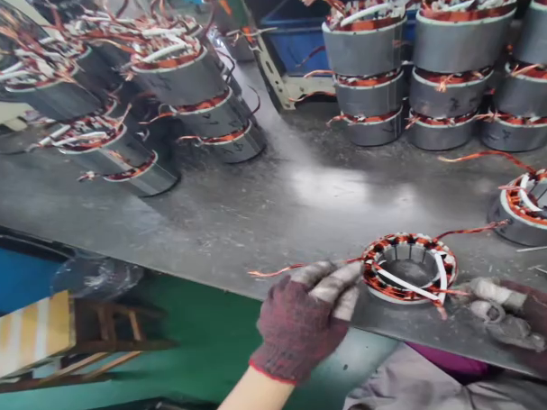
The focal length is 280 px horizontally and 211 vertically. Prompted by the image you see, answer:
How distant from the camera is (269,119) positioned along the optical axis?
2.517ft

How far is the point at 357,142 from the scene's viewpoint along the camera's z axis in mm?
580

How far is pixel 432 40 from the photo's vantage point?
371 mm

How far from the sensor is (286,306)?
25.0cm

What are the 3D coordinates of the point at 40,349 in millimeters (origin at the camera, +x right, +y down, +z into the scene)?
(-653, 566, 940)

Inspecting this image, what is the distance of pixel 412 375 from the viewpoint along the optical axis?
35.8 centimetres

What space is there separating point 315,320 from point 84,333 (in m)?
1.158

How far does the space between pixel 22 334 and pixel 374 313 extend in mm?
1162

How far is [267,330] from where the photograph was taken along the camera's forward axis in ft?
0.851

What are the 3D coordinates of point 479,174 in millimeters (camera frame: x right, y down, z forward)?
(352, -74, 431)

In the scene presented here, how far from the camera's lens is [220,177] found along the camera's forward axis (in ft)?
2.226

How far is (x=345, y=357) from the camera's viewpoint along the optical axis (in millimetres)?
908

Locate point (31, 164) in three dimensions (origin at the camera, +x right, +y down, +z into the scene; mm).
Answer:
(-631, -128, 1009)

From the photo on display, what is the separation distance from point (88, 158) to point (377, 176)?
51.1cm

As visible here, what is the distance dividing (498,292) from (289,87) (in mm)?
701

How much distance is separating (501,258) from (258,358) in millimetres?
355

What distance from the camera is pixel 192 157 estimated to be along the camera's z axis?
30.12 inches
